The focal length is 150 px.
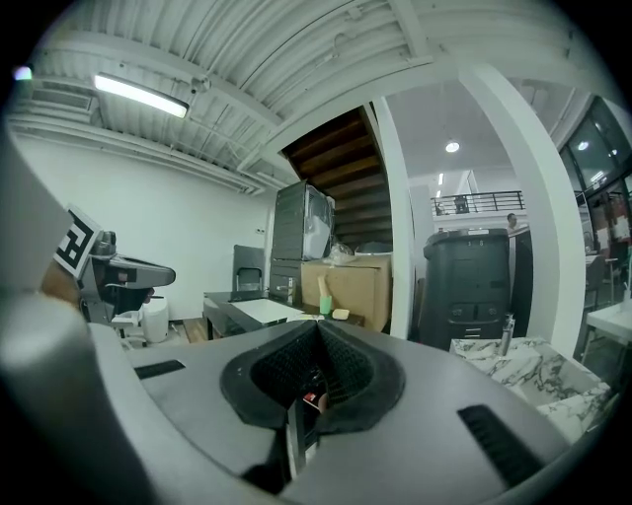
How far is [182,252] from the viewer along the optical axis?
75.63 inches

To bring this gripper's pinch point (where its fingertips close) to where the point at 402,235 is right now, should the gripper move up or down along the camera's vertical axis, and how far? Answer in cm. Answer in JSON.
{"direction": "up", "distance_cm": 13.5}

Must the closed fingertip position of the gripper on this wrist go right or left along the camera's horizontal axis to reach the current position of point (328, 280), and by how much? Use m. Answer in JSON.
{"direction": "right", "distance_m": 0.073}

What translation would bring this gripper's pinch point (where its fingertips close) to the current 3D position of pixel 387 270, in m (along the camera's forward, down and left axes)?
(0.715, 0.076, -0.418)

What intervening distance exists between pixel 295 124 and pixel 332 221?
1237 millimetres

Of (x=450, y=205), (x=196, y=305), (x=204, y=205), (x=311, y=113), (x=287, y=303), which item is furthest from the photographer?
(x=450, y=205)

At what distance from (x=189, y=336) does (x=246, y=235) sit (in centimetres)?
207.1

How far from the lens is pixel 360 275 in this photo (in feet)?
2.43

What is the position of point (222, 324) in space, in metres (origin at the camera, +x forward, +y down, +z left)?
(0.650, 0.395, 0.488)

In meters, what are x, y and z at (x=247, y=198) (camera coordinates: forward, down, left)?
(2.981, -1.084, 1.508)

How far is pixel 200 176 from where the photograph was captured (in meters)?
2.12

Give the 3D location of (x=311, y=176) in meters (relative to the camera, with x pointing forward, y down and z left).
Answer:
(2.319, -1.198, 0.092)

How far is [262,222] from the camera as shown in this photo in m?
3.25

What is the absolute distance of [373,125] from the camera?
142.5cm

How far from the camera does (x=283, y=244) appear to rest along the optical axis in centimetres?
157.5

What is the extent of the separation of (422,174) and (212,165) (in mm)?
4800

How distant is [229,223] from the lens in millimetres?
2640

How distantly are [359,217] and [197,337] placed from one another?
9.819 ft

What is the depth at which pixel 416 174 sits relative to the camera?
11.163 ft

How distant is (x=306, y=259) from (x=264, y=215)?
2336mm

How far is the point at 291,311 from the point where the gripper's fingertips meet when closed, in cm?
83.1

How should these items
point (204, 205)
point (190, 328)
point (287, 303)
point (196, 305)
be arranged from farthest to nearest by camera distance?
point (204, 205)
point (196, 305)
point (190, 328)
point (287, 303)

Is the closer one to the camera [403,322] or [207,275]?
[403,322]

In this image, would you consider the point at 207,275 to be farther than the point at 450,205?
No

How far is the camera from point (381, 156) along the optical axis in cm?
158.8

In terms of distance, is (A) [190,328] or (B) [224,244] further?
(B) [224,244]

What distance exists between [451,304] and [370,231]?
202.6 cm
